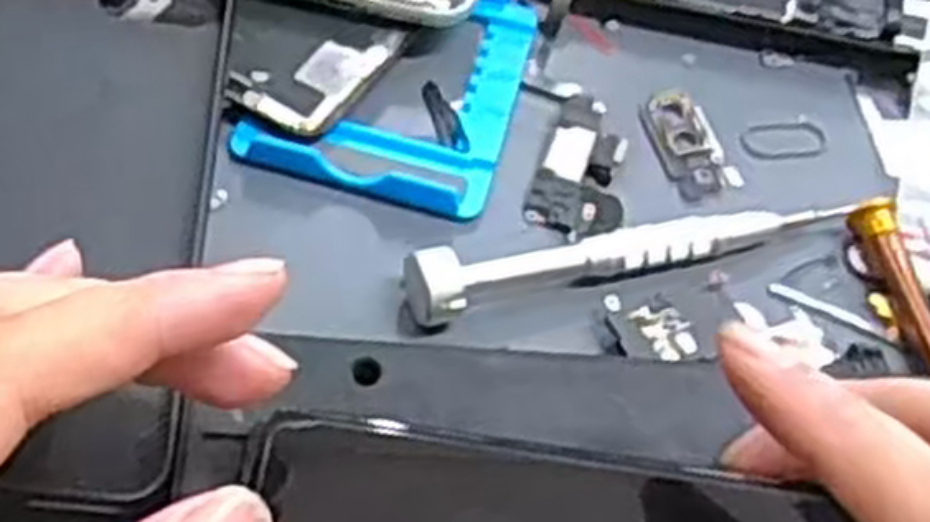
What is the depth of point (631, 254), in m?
0.322
